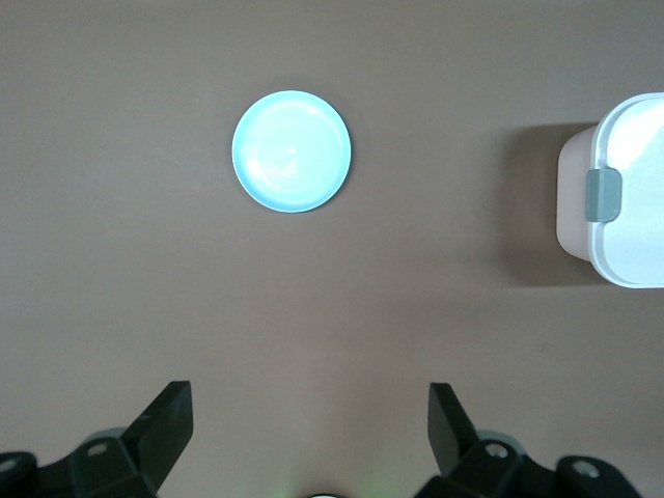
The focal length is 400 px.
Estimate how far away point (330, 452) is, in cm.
70.8
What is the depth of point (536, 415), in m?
0.692
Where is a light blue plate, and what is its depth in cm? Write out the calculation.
Pixel: (292, 140)
Edge pixels: (291, 90), (291, 212)
Apparent size = 212 - 90 = 122 px
Real size ≈ 18.6 cm
Depth = focal length × real size / apparent size = 400 × 18.6 / 122 = 61.0 cm
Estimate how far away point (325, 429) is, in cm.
70.3
